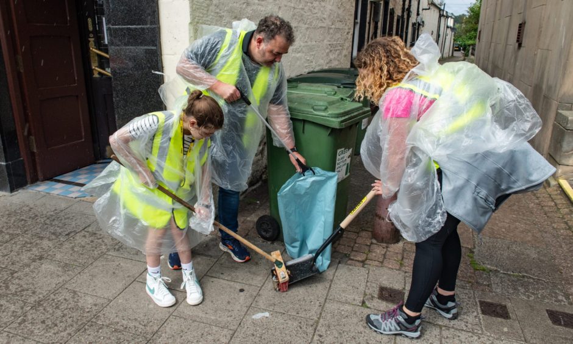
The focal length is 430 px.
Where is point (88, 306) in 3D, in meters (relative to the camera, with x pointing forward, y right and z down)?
(2.64, -1.22, 0.83)

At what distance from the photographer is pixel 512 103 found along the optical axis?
2.26m

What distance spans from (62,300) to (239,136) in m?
1.54

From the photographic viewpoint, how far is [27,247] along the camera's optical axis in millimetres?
3252

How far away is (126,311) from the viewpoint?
262 centimetres

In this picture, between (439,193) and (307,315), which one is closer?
(439,193)

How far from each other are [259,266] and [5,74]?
9.80 ft

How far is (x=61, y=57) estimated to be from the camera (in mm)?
4473

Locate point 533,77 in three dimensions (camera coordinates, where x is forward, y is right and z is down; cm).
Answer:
(647, 372, -142)

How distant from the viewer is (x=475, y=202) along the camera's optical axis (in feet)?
7.08

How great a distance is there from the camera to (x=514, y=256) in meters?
3.39

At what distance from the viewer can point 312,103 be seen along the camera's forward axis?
3.22 meters

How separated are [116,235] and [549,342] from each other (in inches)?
103

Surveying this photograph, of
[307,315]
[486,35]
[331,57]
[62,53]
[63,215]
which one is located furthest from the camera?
[486,35]

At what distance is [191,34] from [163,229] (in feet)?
5.37

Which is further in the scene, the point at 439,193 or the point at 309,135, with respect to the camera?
the point at 309,135

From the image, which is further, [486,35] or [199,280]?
[486,35]

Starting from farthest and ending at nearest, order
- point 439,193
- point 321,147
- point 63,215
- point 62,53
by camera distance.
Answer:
point 62,53 → point 63,215 → point 321,147 → point 439,193

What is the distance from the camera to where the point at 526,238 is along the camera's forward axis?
3721 mm

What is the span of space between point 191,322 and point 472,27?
31304mm

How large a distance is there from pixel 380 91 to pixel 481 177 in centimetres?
68

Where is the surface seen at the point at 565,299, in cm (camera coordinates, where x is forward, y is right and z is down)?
(285, 185, 84)

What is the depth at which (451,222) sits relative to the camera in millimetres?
2262
